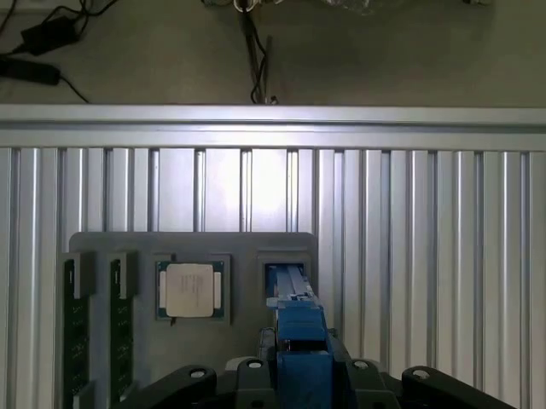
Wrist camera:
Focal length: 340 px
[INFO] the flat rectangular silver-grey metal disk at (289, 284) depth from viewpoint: 0.17 metres
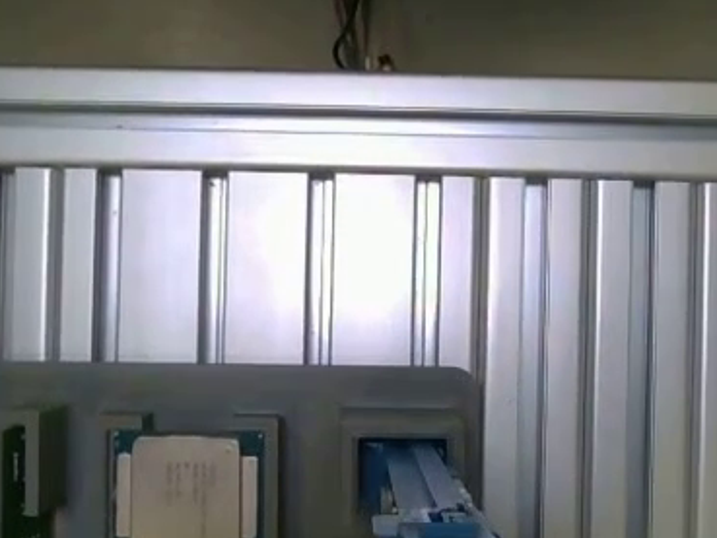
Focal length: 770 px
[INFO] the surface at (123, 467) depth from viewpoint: 0.26 metres
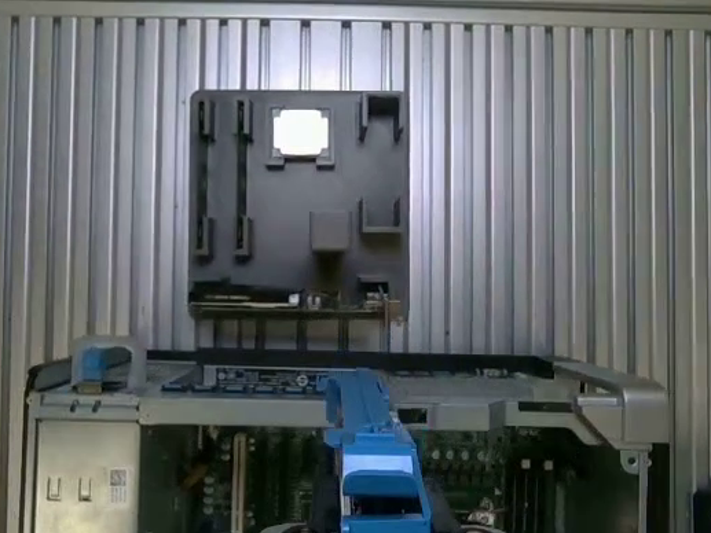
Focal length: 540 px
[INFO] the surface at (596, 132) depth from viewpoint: 0.54 metres
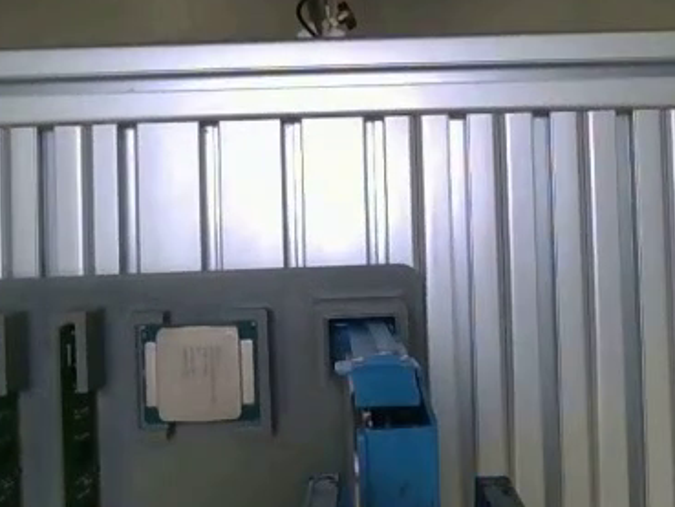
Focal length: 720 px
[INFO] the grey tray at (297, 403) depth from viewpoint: 0.34 metres
